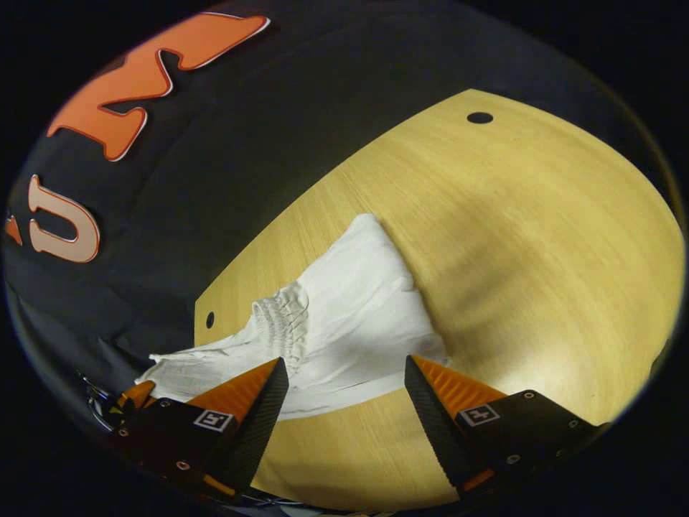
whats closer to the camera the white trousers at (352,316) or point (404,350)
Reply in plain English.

Point (404,350), by the look of it.

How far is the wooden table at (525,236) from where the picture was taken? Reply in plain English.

21.0 cm from the camera.

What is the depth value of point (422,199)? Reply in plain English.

That's 32.0 cm.

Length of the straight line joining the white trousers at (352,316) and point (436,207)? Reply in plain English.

I get 20.2 cm.

